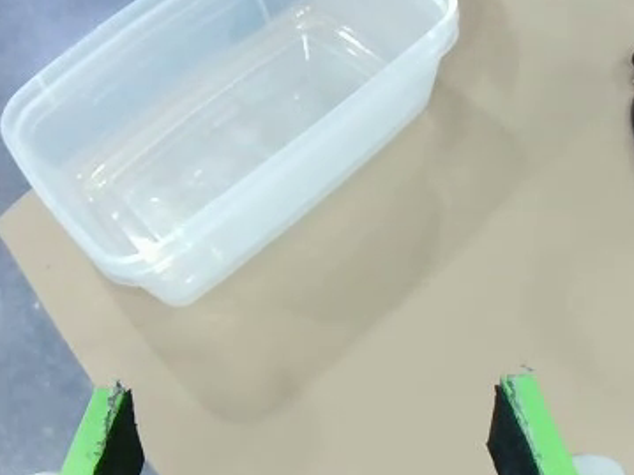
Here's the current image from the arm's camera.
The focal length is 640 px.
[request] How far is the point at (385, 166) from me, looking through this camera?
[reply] 0.531m.
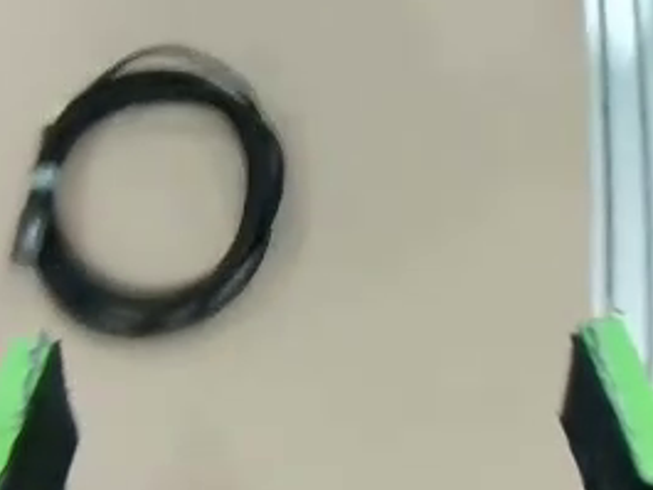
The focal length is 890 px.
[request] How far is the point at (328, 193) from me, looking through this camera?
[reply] 0.485m.
